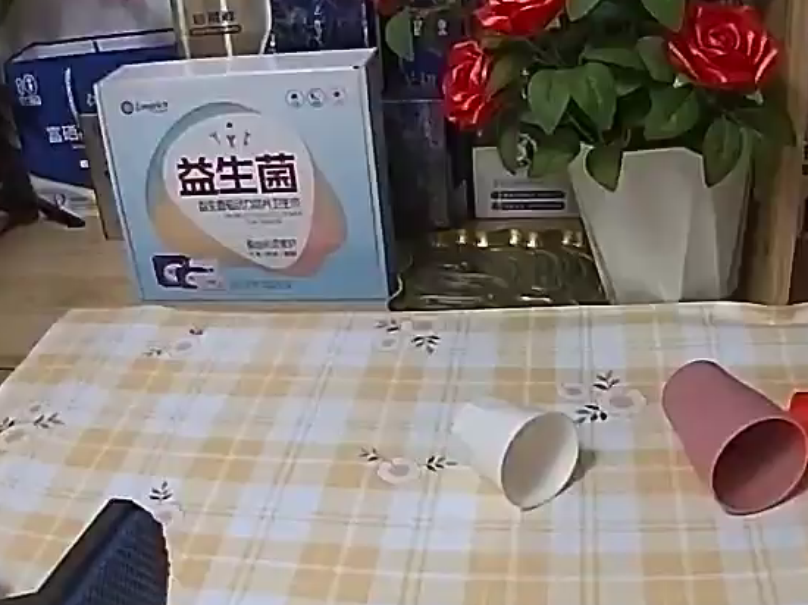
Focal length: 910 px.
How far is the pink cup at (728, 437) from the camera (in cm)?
55.3
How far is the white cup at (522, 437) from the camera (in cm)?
58.0
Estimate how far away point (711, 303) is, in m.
0.774
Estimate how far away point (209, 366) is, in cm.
72.2
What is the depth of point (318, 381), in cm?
69.9
